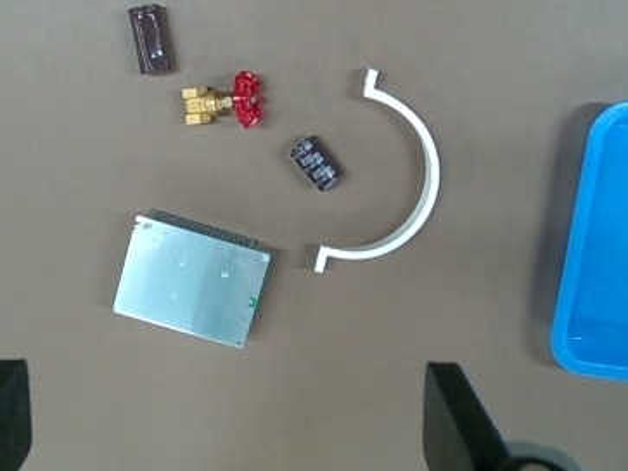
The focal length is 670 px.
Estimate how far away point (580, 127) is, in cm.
63.3
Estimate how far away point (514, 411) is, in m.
0.673
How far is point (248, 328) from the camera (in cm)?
63.5
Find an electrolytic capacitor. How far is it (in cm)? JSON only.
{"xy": [314, 161], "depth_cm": 62.9}
